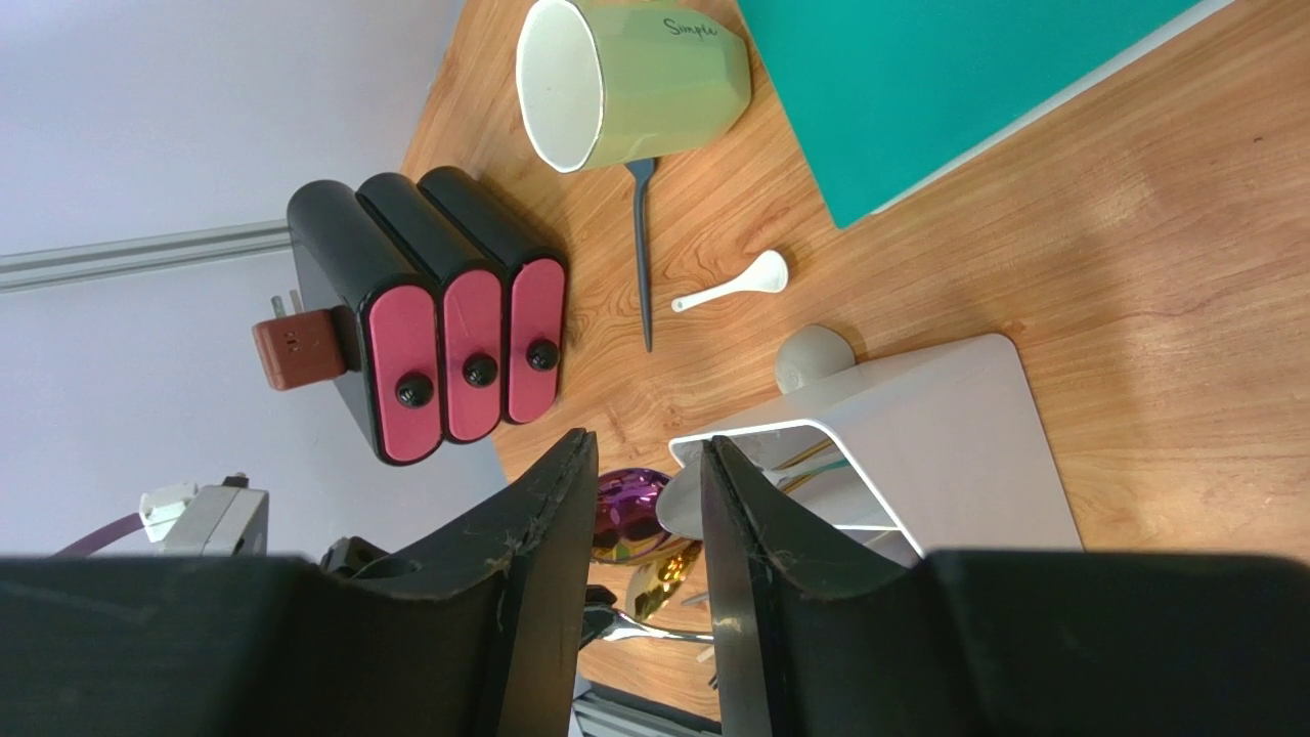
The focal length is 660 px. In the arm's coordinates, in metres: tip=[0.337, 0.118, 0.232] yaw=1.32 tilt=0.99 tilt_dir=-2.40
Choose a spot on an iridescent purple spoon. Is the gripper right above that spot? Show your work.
Iridescent purple spoon: at (622, 500)
Spot straight below the gripper: (1066, 277)
Error right in the picture ≈ -0.093 m
Error up in the picture ≈ -0.091 m
Picture right, in the arm's axes = (cos(yaw), sin(yaw)) = (cos(1.32), sin(1.32)) = (0.248, 0.969)
Picture up, in the arm's axes = (-sin(yaw), cos(yaw)) = (-0.969, 0.248)
Move = error right × picture right + error up × picture up = -0.093 × (0.248, 0.969) + (-0.091) × (-0.969, 0.248) = (0.065, -0.113) m
Goal = tip + move = (0.337, 0.118) + (0.065, -0.113) = (0.402, 0.005) m
Length of the move = √(0.065² + (-0.113)²) = 0.130 m
Lined up (within 0.02 m)? 0.130 ≥ 0.02, so no
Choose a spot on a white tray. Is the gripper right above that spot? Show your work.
White tray: at (937, 444)
Spot straight below the gripper: (1066, 277)
Error right in the picture ≈ -0.001 m
Error up in the picture ≈ -0.051 m
Picture right, in the arm's axes = (cos(yaw), sin(yaw)) = (cos(1.32), sin(1.32)) = (0.248, 0.969)
Picture up, in the arm's axes = (-sin(yaw), cos(yaw)) = (-0.969, 0.248)
Move = error right × picture right + error up × picture up = -0.001 × (0.248, 0.969) + (-0.051) × (-0.969, 0.248) = (0.049, -0.014) m
Goal = tip + move = (0.337, 0.118) + (0.049, -0.014) = (0.386, 0.104) m
Length of the move = √(0.049² + (-0.014)²) = 0.051 m
Lined up (within 0.02 m)? 0.051 ≥ 0.02, so no
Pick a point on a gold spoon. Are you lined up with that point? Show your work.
Gold spoon: at (664, 579)
Spot straight below the gripper: (1066, 277)
Error right in the picture ≈ -0.079 m
Error up in the picture ≈ -0.131 m
Picture right, in the arm's axes = (cos(yaw), sin(yaw)) = (cos(1.32), sin(1.32)) = (0.248, 0.969)
Picture up, in the arm's axes = (-sin(yaw), cos(yaw)) = (-0.969, 0.248)
Move = error right × picture right + error up × picture up = -0.079 × (0.248, 0.969) + (-0.131) × (-0.969, 0.248) = (0.107, -0.109) m
Goal = tip + move = (0.337, 0.118) + (0.107, -0.109) = (0.444, 0.009) m
Length of the move = √(0.107² + (-0.109)²) = 0.153 m
Lined up (within 0.02 m)? 0.153 ≥ 0.02, so no
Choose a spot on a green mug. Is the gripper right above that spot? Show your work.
Green mug: at (640, 76)
Spot straight below the gripper: (1066, 277)
Error right in the picture ≈ -0.166 m
Error up in the picture ≈ 0.078 m
Picture right, in the arm's axes = (cos(yaw), sin(yaw)) = (cos(1.32), sin(1.32)) = (0.248, 0.969)
Picture up, in the arm's axes = (-sin(yaw), cos(yaw)) = (-0.969, 0.248)
Move = error right × picture right + error up × picture up = -0.166 × (0.248, 0.969) + 0.078 × (-0.969, 0.248) = (-0.117, -0.142) m
Goal = tip + move = (0.337, 0.118) + (-0.117, -0.142) = (0.220, -0.024) m
Length of the move = √((-0.117)² + (-0.142)²) = 0.184 m
Lined up (within 0.02 m)? 0.184 ≥ 0.02, so no
